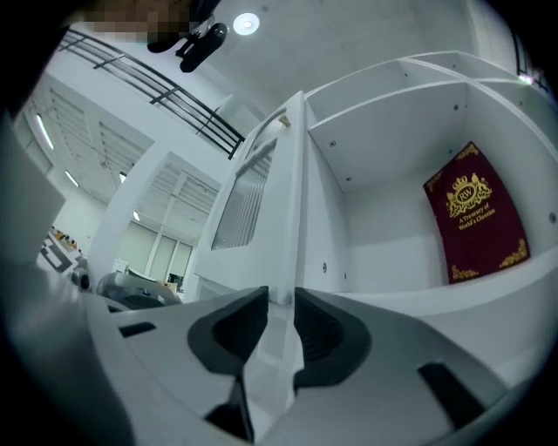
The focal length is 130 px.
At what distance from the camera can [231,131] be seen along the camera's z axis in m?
2.173

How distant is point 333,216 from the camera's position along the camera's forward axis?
0.264 meters

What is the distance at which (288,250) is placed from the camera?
13.0cm

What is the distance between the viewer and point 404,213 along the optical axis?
0.877 ft

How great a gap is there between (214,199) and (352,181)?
8.588 feet

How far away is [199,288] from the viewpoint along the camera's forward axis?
271mm

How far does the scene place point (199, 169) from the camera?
1.434 metres

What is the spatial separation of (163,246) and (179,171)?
5002 mm

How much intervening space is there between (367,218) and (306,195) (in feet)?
0.849

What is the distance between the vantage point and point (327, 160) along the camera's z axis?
31.6 cm

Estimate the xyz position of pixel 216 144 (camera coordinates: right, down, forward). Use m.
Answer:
(-1.098, -1.324, 1.911)

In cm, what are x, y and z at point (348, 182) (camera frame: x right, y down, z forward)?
(20.5, -12.2, 37.0)

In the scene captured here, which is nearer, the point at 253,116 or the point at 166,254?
the point at 253,116

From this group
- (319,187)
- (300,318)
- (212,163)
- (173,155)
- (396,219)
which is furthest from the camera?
(212,163)

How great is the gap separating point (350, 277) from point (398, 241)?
151 millimetres

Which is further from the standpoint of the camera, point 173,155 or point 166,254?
point 166,254

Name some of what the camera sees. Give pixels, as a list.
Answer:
- open cabinet (476, 213)

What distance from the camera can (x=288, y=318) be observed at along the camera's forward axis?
118 mm
